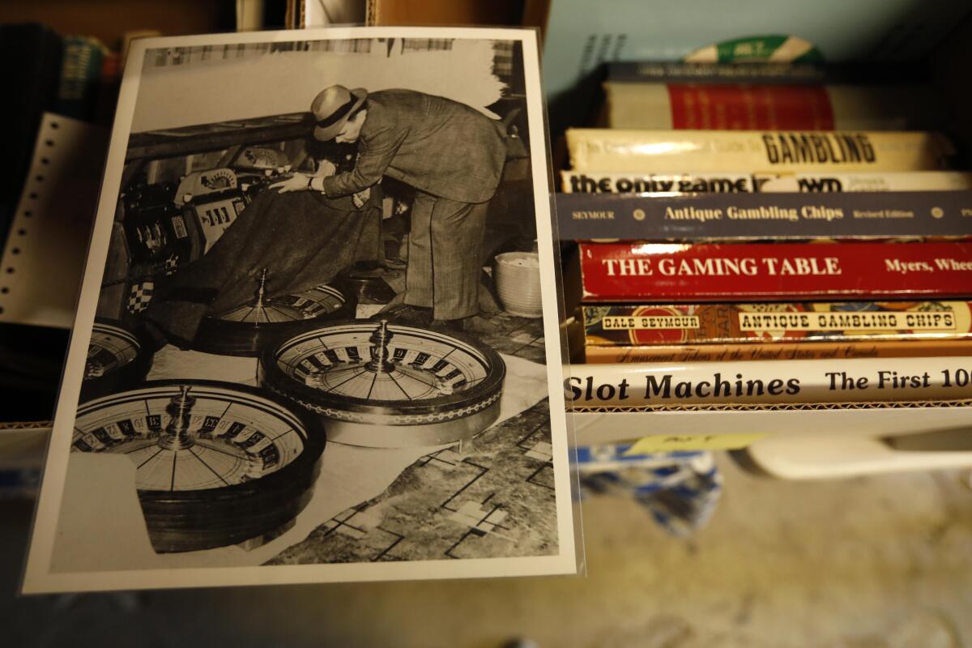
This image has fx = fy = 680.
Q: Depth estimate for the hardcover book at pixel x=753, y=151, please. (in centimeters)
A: The hardcover book at pixel x=753, y=151 sits about 38.8 centimeters away.
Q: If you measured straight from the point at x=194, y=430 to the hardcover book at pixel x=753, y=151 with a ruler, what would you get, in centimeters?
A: Somewhere around 32.7 centimeters.
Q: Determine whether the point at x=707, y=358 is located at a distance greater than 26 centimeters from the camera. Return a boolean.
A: True
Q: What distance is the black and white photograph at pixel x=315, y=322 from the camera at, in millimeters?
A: Maybe 319 millimeters.
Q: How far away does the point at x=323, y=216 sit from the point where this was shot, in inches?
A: Somewhere near 13.3 inches.
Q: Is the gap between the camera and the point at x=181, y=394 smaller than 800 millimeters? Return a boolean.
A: True
